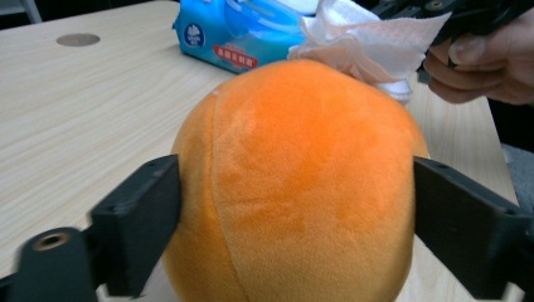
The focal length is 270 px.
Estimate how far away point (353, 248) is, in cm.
7.4
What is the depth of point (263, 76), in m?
0.094
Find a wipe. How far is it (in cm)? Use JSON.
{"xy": [373, 48], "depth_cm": 11.4}
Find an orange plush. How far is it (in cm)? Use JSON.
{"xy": [297, 145], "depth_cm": 8.1}
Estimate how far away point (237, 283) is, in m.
0.074
